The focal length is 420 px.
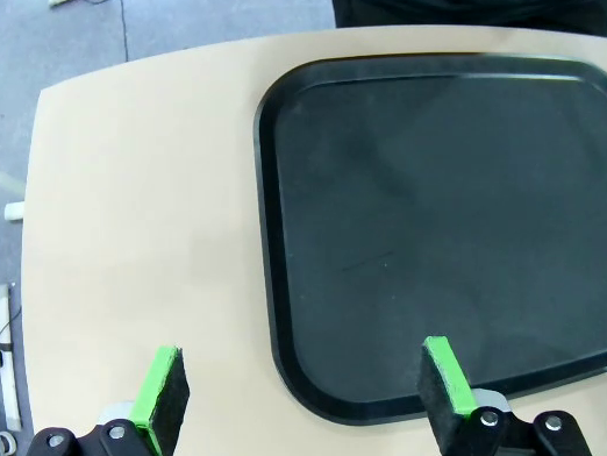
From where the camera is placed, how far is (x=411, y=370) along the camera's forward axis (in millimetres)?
270

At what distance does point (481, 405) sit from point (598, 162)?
0.306 metres

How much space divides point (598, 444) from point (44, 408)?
454 millimetres

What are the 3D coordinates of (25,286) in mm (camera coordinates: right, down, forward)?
(-236, 49, 301)

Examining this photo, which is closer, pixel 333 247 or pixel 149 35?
pixel 333 247

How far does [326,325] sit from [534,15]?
393 millimetres

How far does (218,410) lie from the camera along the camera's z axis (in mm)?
273

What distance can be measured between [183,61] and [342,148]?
0.161m

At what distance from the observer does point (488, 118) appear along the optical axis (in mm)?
308

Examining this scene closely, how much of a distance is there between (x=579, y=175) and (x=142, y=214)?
13.93 inches

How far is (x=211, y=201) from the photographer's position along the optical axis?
0.307 meters

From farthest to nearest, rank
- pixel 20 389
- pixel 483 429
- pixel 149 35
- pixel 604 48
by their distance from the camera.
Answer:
pixel 149 35 → pixel 20 389 → pixel 604 48 → pixel 483 429

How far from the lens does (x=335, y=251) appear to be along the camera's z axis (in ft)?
0.954

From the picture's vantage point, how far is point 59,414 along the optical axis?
276 millimetres

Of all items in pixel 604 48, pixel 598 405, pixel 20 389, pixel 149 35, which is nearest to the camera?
pixel 598 405

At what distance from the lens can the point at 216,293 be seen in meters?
0.292

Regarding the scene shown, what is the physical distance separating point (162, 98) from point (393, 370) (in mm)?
279

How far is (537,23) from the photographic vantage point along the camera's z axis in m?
0.382

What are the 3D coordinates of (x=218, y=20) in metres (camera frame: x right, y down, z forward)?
(-0.300, -0.733, 1.343)

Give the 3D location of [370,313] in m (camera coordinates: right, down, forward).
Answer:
(0.046, 0.058, 0.280)

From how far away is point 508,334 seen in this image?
0.271m

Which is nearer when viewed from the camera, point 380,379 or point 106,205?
point 380,379

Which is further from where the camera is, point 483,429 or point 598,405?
point 598,405
